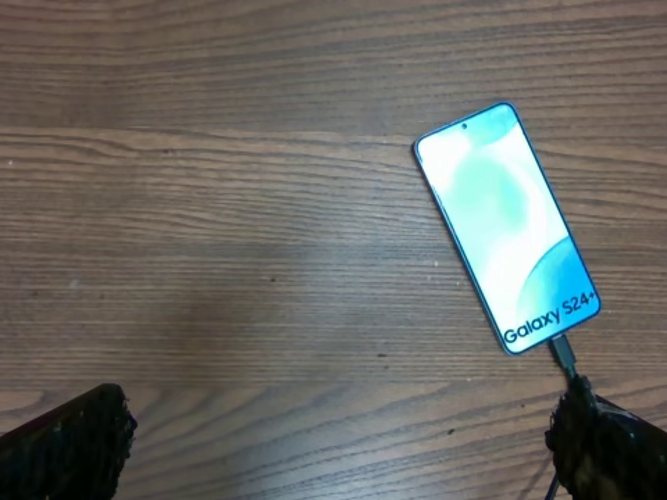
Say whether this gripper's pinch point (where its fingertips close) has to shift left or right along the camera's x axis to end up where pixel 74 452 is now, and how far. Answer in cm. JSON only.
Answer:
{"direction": "left", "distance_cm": 4.8}

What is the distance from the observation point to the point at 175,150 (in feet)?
0.94

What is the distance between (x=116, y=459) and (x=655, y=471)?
0.318 ft

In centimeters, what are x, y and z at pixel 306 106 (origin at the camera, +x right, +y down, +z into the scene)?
(-1.7, -9.4, 29.5)

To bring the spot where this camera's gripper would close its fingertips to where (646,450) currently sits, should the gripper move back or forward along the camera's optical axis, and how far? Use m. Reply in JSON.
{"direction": "back", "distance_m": 0.027}

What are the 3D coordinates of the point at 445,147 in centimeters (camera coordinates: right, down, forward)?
(7.3, -6.7, 29.2)

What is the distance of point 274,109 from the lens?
29.3 centimetres

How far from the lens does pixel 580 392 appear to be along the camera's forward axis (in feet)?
0.30

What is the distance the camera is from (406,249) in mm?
297

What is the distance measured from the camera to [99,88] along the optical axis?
0.938 feet

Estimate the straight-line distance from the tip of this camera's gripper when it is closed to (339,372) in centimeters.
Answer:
20.1

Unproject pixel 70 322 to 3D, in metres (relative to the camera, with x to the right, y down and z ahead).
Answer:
(-0.161, 0.045, 0.281)

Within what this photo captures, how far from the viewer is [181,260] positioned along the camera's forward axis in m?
0.29

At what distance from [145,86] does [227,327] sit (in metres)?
0.16

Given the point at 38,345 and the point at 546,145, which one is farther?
the point at 546,145

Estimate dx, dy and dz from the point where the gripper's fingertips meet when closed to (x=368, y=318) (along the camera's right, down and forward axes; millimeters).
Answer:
(21, 11, 198)

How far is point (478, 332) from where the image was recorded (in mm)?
298

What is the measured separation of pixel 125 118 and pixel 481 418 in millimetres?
301

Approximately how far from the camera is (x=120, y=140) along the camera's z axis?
28.6 centimetres

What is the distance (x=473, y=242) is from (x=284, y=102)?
0.503 ft

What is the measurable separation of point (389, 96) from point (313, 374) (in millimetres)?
189

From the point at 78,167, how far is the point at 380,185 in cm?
18.9

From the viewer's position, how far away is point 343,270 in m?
0.29
